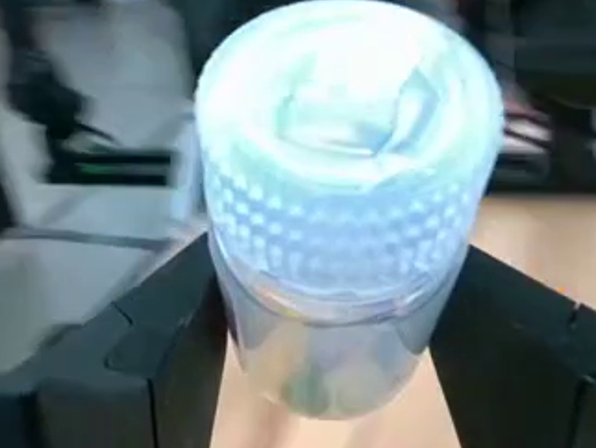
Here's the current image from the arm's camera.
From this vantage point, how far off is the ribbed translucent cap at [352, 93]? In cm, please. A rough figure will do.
6
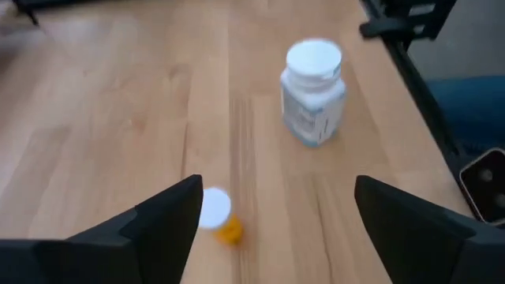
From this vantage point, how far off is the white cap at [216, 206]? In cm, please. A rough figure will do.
15
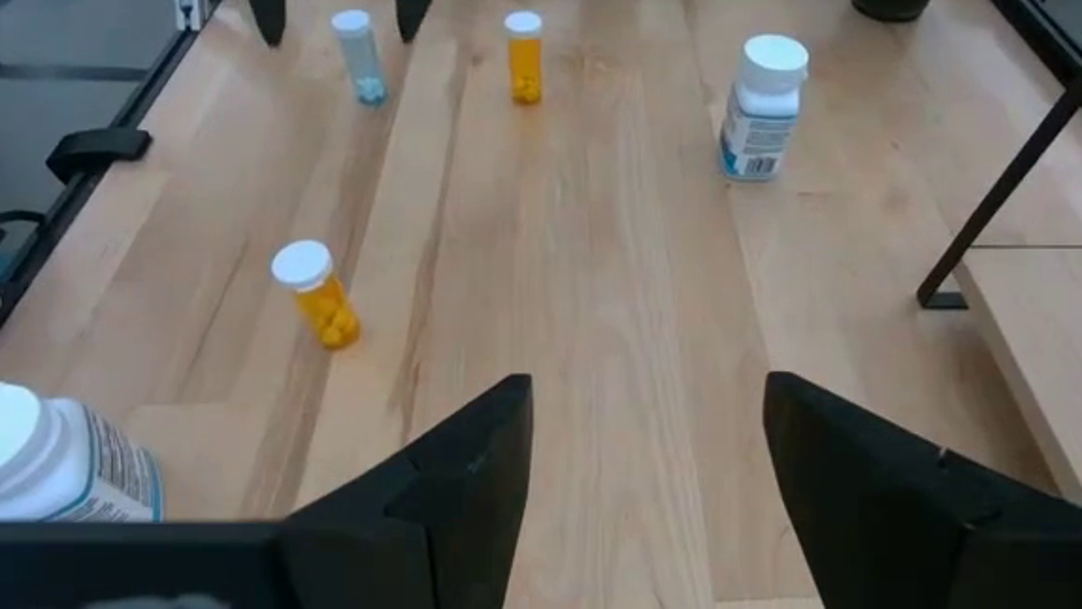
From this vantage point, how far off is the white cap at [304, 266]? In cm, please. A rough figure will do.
28
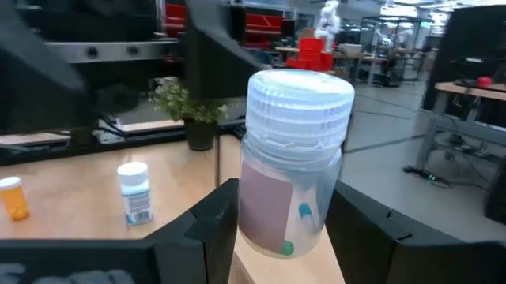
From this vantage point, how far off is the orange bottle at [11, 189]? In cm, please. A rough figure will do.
36
